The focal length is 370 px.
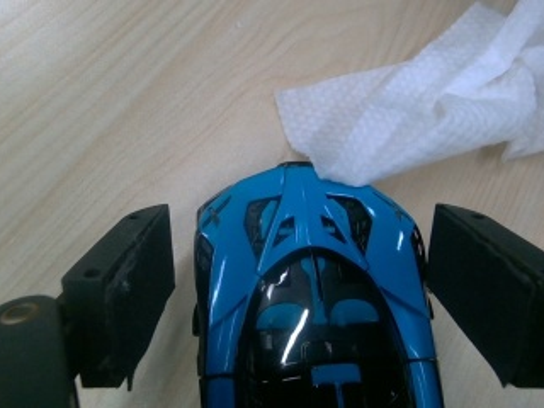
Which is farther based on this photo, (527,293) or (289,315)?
(289,315)

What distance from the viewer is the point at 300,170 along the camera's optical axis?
117 mm

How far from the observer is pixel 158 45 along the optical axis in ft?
0.481

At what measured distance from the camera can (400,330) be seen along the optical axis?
98 millimetres

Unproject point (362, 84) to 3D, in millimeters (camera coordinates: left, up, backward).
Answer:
(-37, 49, -151)

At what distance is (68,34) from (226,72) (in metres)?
0.064

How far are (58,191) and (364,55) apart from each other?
0.428 feet

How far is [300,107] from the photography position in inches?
5.68

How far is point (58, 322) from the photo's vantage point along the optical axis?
0.061 meters

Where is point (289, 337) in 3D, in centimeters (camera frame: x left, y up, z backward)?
(-0.4, -3.3, -9.2)

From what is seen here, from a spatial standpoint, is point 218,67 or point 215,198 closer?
point 215,198

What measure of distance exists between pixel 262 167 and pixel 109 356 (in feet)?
0.279

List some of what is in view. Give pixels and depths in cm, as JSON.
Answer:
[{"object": "crumpled white wipe", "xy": [447, 102], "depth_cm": 13.3}]

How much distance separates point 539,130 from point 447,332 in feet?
0.286

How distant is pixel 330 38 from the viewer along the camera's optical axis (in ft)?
0.515

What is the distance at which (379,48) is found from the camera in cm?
15.8

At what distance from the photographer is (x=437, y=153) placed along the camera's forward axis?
12.6cm

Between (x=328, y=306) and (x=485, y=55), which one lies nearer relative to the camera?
(x=328, y=306)
